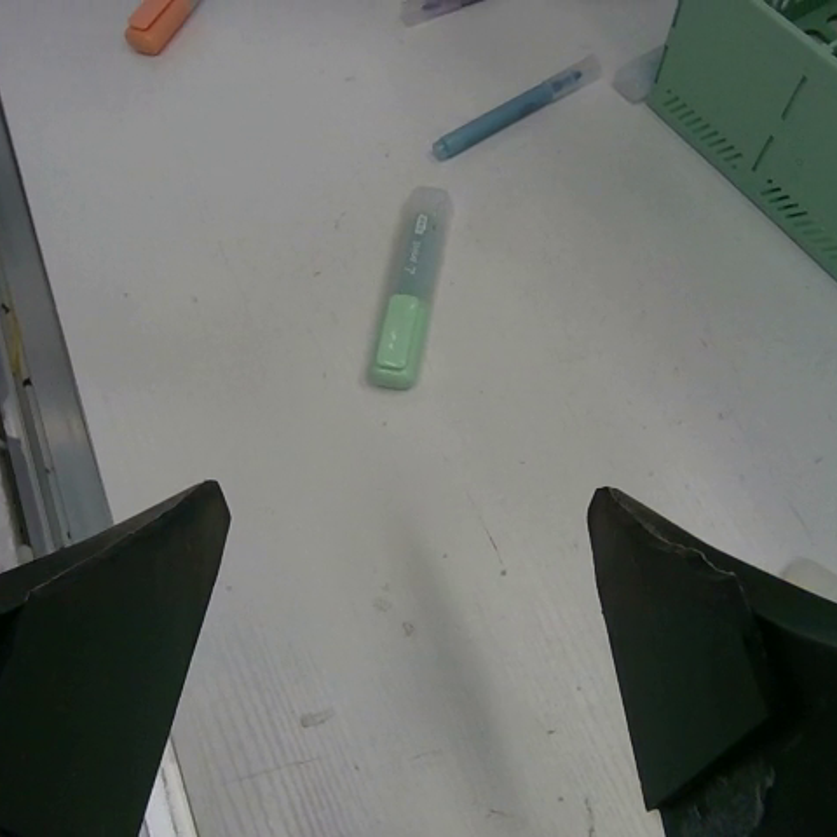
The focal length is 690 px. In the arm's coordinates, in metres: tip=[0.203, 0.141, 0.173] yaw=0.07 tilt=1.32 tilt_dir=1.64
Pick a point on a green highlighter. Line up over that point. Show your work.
Green highlighter: pixel (401, 344)
Spot straight below the gripper: (419, 622)
Gap right in the image ≈ -0.011 m
Gap up in the image ≈ 0.128 m
Image right, in the arm's axes = (cos(yaw), sin(yaw)) = (cos(0.07), sin(0.07)) = (0.998, 0.070)
Image up, in the arm's axes = (-sin(yaw), cos(yaw)) = (-0.070, 0.998)
Move = gap right × image right + gap up × image up = -0.011 × (0.998, 0.070) + 0.128 × (-0.070, 0.998) = (-0.020, 0.127) m
New position = tip + move = (0.203, 0.141) + (-0.020, 0.127) = (0.183, 0.268) m
Distance to move = √((-0.020)² + 0.127²) = 0.129 m
Already lined up (within 0.02 m)? 0.129 ≥ 0.02, so no
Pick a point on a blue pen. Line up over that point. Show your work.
Blue pen: pixel (576, 77)
Spot straight below the gripper: (419, 622)
Gap right in the image ≈ 0.089 m
Gap up in the image ≈ 0.318 m
Image right, in the arm's axes = (cos(yaw), sin(yaw)) = (cos(0.07), sin(0.07)) = (0.998, 0.070)
Image up, in the arm's axes = (-sin(yaw), cos(yaw)) = (-0.070, 0.998)
Move = gap right × image right + gap up × image up = 0.089 × (0.998, 0.070) + 0.318 × (-0.070, 0.998) = (0.067, 0.324) m
New position = tip + move = (0.203, 0.141) + (0.067, 0.324) = (0.270, 0.465) m
Distance to move = √(0.067² + 0.324²) = 0.331 m
Already lined up (within 0.02 m)? 0.331 ≥ 0.02, so no
